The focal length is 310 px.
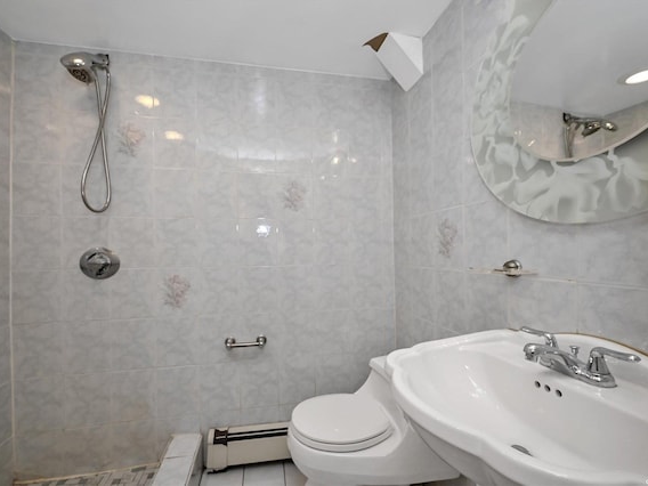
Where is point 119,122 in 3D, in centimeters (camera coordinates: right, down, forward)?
(-104, -61, 158)

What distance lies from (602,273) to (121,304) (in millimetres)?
1902

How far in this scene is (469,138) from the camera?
48.4 inches

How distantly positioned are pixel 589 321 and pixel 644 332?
0.12 meters

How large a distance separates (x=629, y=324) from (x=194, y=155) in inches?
70.7

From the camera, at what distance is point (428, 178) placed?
151 centimetres

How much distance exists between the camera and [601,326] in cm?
80

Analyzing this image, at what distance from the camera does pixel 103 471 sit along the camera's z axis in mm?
1545

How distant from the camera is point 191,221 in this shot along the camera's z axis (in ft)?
5.40

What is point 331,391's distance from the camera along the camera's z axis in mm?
1780

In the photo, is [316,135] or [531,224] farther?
[316,135]

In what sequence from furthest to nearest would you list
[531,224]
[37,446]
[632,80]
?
[37,446], [531,224], [632,80]

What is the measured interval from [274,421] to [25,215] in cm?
162

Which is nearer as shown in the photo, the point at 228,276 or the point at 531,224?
the point at 531,224

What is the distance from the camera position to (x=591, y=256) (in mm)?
820

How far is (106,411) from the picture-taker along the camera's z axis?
156cm

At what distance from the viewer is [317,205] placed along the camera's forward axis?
1783 millimetres

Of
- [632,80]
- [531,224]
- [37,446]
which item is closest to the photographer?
[632,80]

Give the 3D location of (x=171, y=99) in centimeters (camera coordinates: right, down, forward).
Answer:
(-80, -75, 164)

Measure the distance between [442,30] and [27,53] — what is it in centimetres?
196

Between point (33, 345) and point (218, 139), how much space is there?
53.2 inches

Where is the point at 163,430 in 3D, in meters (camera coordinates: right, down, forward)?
(-0.82, 0.96, 1.60)
